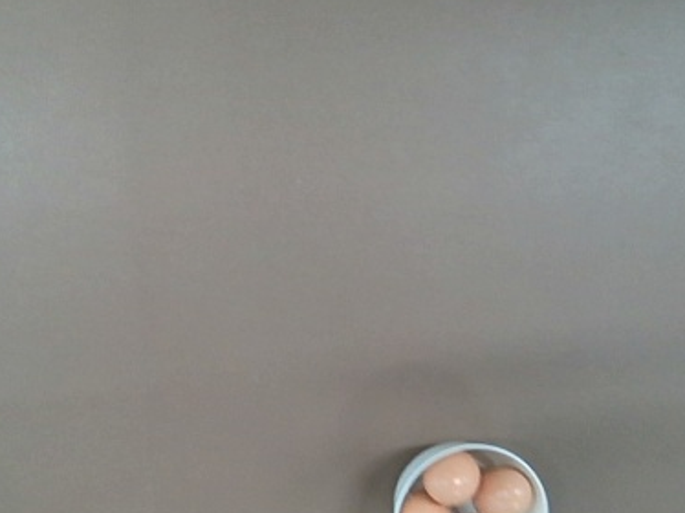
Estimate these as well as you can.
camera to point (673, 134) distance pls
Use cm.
About 59 centimeters.
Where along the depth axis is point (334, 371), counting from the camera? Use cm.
About 55 centimeters.
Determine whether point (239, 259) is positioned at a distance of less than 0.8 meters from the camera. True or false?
True.
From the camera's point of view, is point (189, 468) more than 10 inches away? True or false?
True.
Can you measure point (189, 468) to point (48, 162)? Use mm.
About 255 millimeters.
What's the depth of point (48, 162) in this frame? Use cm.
About 51 centimeters.
